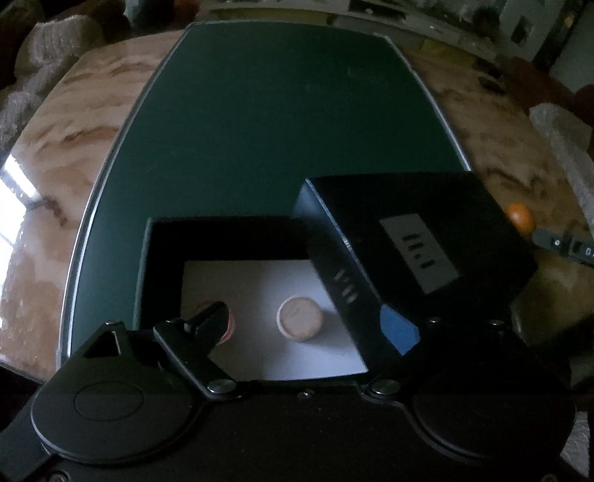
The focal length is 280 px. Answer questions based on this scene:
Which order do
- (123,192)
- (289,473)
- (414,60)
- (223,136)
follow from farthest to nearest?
(414,60)
(223,136)
(123,192)
(289,473)

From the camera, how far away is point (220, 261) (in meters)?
0.271

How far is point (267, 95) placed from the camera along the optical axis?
40.4 centimetres

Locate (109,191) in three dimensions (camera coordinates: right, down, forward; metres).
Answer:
(-0.249, -0.062, 0.291)

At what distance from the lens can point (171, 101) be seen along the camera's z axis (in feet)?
1.238

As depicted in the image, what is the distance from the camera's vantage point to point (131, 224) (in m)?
0.277

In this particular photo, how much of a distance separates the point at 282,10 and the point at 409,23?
0.896 m

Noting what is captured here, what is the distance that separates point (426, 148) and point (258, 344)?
376mm

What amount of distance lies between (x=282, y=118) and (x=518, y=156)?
1.780 feet

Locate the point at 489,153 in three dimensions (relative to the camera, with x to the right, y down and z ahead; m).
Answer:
(0.379, -0.175, 0.452)

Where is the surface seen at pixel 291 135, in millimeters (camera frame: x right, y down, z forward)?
(-16, -145, 366)

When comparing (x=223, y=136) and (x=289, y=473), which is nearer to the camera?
(x=289, y=473)

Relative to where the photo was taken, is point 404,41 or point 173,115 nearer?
point 173,115

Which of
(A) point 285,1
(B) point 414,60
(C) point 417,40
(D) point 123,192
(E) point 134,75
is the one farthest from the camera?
(C) point 417,40

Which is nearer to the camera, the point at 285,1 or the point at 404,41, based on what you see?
the point at 285,1

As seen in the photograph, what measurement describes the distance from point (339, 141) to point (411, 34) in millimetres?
1921

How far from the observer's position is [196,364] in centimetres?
6.9

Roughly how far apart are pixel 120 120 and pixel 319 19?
5.644 feet

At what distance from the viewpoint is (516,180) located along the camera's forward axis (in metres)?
0.433

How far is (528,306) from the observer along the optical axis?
306 mm

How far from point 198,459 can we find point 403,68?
0.709 metres

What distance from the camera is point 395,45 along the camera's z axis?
594mm

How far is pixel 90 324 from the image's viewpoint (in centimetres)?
21.9
